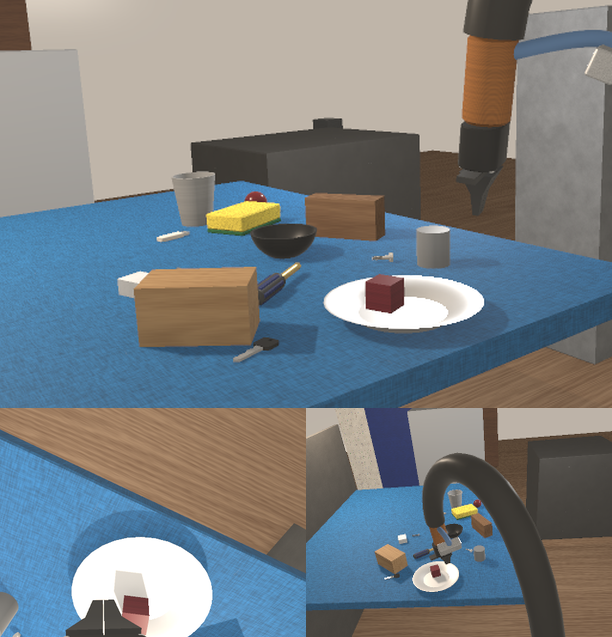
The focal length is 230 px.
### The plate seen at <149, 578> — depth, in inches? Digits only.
10.3

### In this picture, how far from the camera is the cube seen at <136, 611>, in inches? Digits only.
9.8

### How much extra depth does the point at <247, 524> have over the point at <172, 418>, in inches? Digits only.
6.5

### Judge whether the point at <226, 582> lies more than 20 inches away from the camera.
no

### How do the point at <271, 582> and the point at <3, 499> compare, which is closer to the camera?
point at <3, 499>

